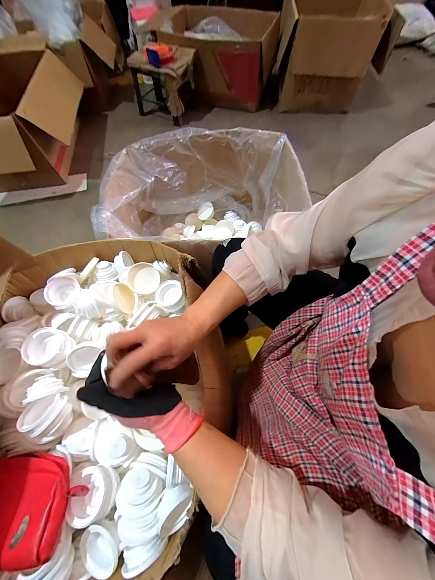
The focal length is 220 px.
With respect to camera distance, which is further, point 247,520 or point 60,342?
point 60,342

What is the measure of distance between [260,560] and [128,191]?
839 millimetres

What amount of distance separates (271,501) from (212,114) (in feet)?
5.996

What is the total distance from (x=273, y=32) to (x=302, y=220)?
2045 millimetres

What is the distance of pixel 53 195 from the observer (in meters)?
1.094

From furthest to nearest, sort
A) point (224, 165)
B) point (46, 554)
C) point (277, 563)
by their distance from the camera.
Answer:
point (224, 165), point (46, 554), point (277, 563)

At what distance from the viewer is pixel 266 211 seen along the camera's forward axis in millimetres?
844

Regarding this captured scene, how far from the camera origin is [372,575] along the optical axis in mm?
169

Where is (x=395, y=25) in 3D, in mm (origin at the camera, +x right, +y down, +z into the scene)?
(1046, -1557, 1298)

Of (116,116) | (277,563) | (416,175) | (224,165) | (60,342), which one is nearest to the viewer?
(416,175)

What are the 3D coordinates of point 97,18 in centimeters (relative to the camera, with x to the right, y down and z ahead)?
(-60.8, -137.7, 110.6)

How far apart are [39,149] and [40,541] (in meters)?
1.277

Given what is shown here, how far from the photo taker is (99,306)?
1.620 feet

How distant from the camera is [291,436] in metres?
0.388

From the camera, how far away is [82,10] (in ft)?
3.441

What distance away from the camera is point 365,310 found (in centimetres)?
23.0

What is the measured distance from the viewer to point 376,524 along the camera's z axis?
0.671ft

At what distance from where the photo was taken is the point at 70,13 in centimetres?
101.9

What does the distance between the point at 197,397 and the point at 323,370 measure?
0.254m

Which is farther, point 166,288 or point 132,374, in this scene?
point 166,288

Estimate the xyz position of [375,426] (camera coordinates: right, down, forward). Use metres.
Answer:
(0.140, 0.121, 0.196)

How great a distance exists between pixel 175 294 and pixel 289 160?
2.114 ft
